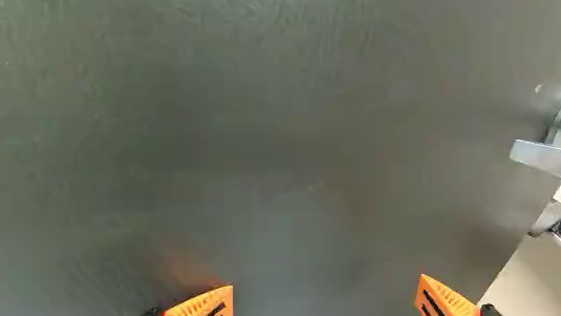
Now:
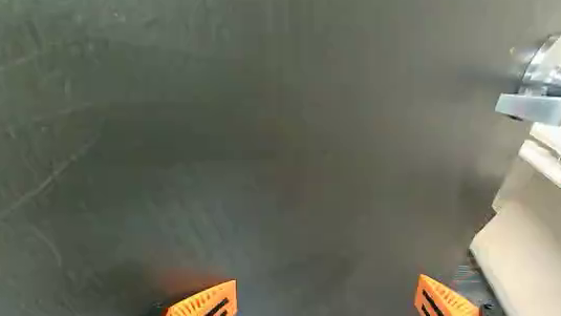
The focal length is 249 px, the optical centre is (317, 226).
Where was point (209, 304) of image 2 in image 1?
moved
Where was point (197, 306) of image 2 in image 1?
moved
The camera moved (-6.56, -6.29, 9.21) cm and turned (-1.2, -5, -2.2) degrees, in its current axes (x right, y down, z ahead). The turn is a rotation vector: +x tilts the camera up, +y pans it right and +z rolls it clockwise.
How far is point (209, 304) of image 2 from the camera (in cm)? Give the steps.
Match in image 1: it moved, so can't triangulate
Depth ≈ 15.4 cm
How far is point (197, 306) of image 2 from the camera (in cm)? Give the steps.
Match in image 1: it moved, so can't triangulate
Depth ≈ 14.4 cm
